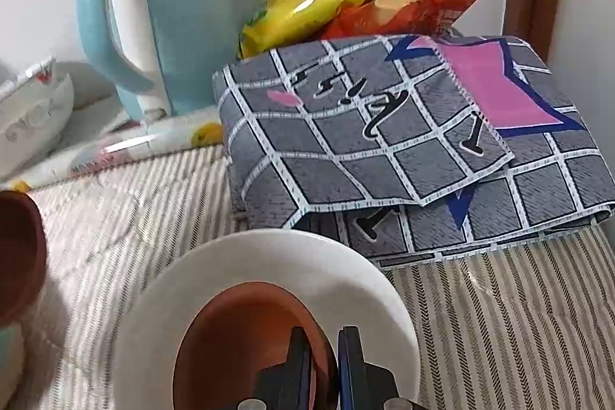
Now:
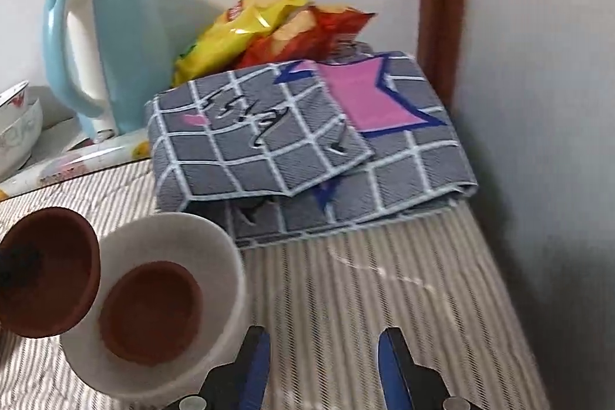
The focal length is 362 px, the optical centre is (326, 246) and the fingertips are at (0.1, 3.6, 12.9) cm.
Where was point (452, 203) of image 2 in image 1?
[592, 223]
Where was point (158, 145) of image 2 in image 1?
[240, 129]
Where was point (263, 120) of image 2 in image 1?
[374, 105]
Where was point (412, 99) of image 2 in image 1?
[543, 95]
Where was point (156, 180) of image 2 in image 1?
[237, 174]
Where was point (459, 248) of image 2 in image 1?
[602, 277]
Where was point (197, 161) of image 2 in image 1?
[300, 154]
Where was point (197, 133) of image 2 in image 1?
[291, 115]
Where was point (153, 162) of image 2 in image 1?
[227, 150]
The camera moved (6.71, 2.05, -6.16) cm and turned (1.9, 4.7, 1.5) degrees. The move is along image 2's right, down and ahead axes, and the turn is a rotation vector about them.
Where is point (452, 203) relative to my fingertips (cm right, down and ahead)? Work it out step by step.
In image 1: (592, 223)
Lens distortion: too large to triangulate
Depth by eye ≈ 27.9 cm
Right of the camera ≈ 10.2 cm
Down from the camera ≈ -3.5 cm
From the fingertips = (right, down, depth) − fingertips = (10.2, -3.5, 27.9) − (0.1, 3.6, 12.9) = (10.1, -7.1, 15.0) cm
Is that point where the fingertips would close? no
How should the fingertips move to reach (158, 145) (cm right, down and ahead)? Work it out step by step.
In image 1: (240, 129)
Lens distortion: too large to triangulate
Depth by eye ≈ 26.7 cm
Right of the camera ≈ -13.8 cm
Down from the camera ≈ -8.3 cm
From the fingertips = (right, down, depth) − fingertips = (-13.8, -8.3, 26.7) − (0.1, 3.6, 12.9) = (-13.9, -11.9, 13.8) cm
Is that point where the fingertips would close? no
